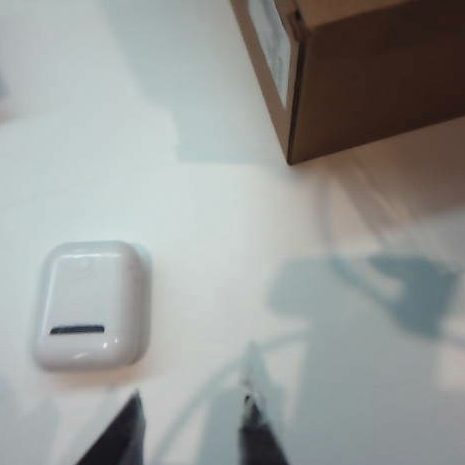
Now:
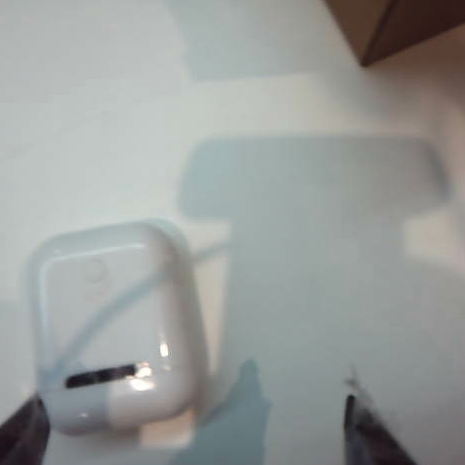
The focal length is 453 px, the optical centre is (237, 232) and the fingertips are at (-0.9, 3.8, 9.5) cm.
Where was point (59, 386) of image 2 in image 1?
[45, 333]
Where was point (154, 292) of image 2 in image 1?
[118, 284]
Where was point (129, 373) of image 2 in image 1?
[92, 331]
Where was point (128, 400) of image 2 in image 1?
[86, 349]
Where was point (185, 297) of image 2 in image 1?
[139, 291]
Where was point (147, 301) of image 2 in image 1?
[112, 289]
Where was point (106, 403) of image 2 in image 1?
[72, 347]
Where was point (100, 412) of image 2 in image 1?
[67, 353]
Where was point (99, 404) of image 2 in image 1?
[68, 347]
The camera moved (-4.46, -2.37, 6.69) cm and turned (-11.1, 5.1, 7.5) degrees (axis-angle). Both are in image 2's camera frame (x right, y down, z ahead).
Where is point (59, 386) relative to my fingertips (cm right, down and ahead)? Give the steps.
Match in image 1: (45, 333)
Lens distortion: small
Without the rotation = (45, 333) rotated by (11.1, -5.1, -7.5) degrees = (12, 273)
Shift in y = 273 − 386 = -113 px
Pixels from centre = 273 − 232 = 41 px
Depth = (focal length × move down − pixels from centre × move ahead) ÷ shift = (453 × (-2.37) − 41 × 6.69) ÷ (-113) = (-1073.61 − 274.29) ÷ (-113) = -1347.9 ÷ (-113) = 11.9 cm
Right of the camera = (x − centre x) × depth ÷ focal length = (59 − 237) × 11.9 ÷ 453 = -4.7 cm
Down from the camera = (y − centre y) × depth ÷ focal length = (386 − 232) × 11.9 ÷ 453 = 4.0 cm
From the fingertips = (right, down, depth) − fingertips = (-4.7, 4.0, 11.9) − (-0.9, 3.8, 9.5) = (-3.8, 0.2, 2.4) cm
Between the fingers? no
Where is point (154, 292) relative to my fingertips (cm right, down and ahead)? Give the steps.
Match in image 1: (118, 284)
Lens distortion: small
Without the rotation = (118, 284) rotated by (11.1, -5.1, -7.5) degrees = (77, 214)
Shift in y = 214 − 292 = -78 px
Pixels from centre = 214 − 232 = -18 px
Depth = (focal length × move down − pixels from centre × move ahead) ÷ shift = (453 × (-2.37) − (-18) × 6.69) ÷ (-78) = (-1073.61 − (-120.42)) ÷ (-78) = -953.19 ÷ (-78) = 12.2 cm
Right of the camera = (x − centre x) × depth ÷ focal length = (154 − 237) × 12.2 ÷ 453 = -2.2 cm
Down from the camera = (y − centre y) × depth ÷ focal length = (292 − 232) × 12.2 ÷ 453 = 1.6 cm
From the fingertips = (right, down, depth) − fingertips = (-2.2, 1.6, 12.2) − (-0.9, 3.8, 9.5) = (-1.3, -2.2, 2.7) cm
Between the fingers? no
